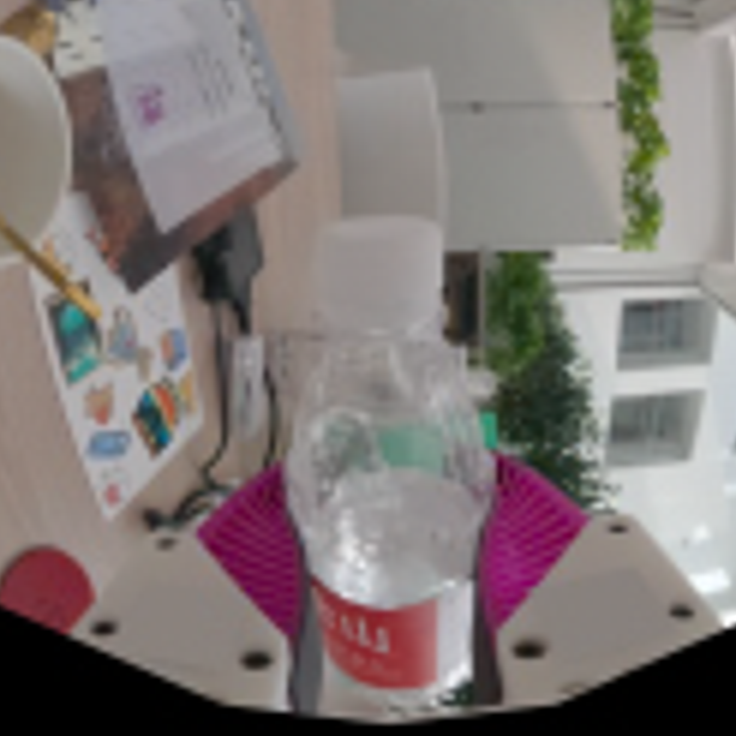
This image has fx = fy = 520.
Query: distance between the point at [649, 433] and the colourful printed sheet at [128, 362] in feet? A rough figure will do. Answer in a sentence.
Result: It comes to 23 ft.
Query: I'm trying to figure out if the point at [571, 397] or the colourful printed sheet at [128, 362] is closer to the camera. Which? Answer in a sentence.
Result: The colourful printed sheet at [128, 362] is nearer.
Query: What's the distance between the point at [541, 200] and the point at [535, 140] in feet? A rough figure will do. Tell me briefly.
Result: Approximately 1 ft.
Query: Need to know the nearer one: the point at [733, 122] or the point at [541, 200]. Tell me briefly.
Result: Closer: the point at [541, 200]
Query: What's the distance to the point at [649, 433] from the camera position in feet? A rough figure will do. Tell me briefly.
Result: Approximately 20 ft.
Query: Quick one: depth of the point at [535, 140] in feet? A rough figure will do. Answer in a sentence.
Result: Its depth is about 8 ft.
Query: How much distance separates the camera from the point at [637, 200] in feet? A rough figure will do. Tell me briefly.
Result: Estimated at 8 ft.
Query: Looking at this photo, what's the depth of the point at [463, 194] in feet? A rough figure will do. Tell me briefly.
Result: Roughly 8 ft from the viewpoint.
